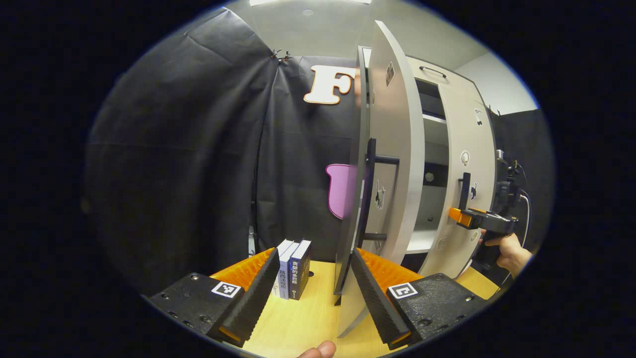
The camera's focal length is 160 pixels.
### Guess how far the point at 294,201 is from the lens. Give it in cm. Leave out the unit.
75.1

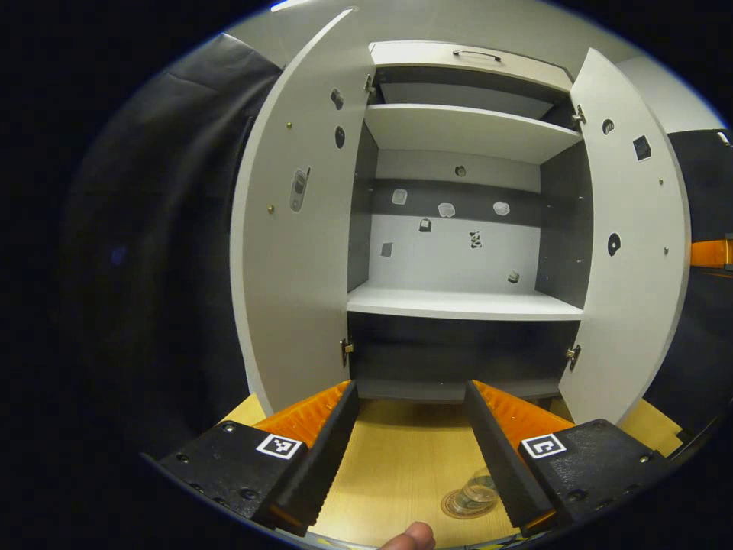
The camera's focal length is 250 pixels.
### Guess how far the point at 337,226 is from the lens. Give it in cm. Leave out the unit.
35.0

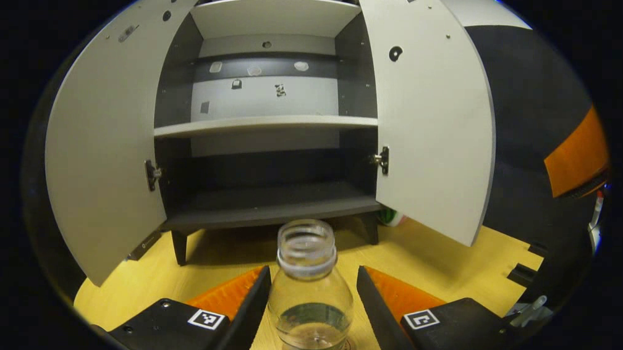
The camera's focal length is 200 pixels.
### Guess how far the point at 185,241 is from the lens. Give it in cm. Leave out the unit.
33.0

